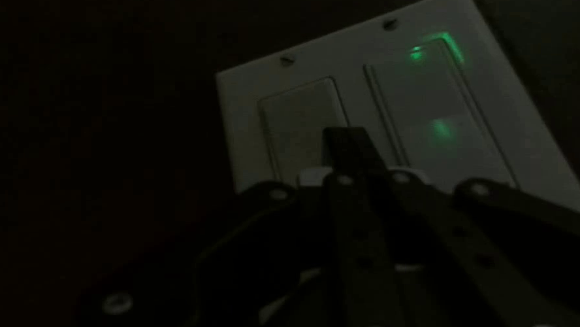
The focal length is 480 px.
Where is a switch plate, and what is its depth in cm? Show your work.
Position in the image: (356, 93)
Edge pixels: (216, 78), (533, 102)
Apparent span = sqrt((533 - 216)**2 + (102 - 78)**2) = 318 px
Physical span ~ 12.2 cm
Distance = focal length * physical span / apparent span = 480 * 12.2 / 318 = 18.4 cm
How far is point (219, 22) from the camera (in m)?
0.229
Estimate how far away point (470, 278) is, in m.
0.083
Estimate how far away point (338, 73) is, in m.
0.194
